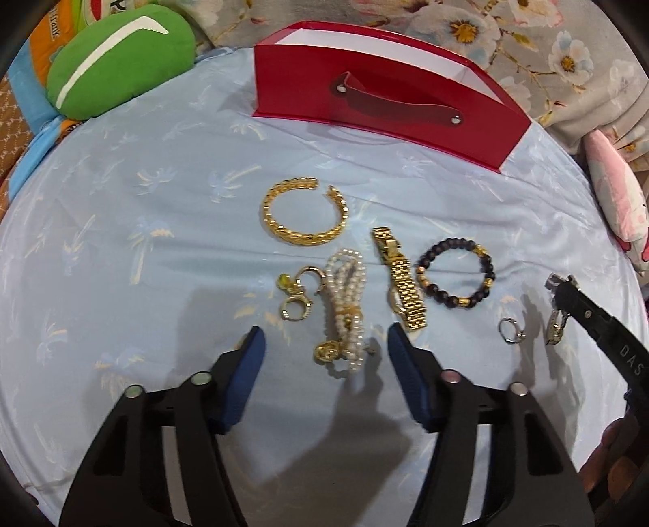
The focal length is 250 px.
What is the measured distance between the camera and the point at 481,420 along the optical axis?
6.0cm

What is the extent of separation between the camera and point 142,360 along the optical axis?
0.104 m

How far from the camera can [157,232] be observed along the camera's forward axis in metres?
0.148

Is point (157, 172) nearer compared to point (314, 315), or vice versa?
point (314, 315)

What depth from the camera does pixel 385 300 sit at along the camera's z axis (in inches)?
5.68

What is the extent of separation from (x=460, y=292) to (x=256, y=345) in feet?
0.437

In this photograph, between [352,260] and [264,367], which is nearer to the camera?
[264,367]

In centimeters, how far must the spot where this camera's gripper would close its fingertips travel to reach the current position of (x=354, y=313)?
1.9

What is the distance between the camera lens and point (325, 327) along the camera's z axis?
132 mm

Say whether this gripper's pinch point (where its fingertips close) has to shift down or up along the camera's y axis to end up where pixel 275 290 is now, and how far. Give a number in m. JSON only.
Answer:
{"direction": "up", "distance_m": 0.019}

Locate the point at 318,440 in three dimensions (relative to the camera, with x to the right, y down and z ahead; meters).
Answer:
(-0.003, 0.086, 0.099)

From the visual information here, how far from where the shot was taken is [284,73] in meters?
0.201

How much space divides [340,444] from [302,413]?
0.085ft

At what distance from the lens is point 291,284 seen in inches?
5.53

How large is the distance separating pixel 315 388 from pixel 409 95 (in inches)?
10.59

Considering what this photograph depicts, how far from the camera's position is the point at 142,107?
262mm

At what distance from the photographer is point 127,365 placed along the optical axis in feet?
0.330

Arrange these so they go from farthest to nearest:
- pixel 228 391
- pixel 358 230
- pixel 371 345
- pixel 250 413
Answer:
pixel 358 230
pixel 371 345
pixel 250 413
pixel 228 391

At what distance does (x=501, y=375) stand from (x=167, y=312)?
0.215 m

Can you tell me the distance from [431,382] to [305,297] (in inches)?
3.26

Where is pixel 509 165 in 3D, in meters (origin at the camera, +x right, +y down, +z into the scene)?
(0.282, -0.149, 0.281)

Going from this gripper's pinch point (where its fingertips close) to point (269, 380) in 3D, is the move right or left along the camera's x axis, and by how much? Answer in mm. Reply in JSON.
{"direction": "left", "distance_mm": 27}

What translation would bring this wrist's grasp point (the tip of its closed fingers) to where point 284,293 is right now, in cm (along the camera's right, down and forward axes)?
(-2.2, -1.8, 0.8)

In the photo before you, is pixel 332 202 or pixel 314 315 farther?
pixel 332 202

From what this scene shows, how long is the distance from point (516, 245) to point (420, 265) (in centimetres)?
12.7

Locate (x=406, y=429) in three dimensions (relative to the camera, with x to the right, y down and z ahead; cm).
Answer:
(4.3, 8.8, 10.5)

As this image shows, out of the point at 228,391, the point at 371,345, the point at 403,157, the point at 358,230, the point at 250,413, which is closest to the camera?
the point at 228,391
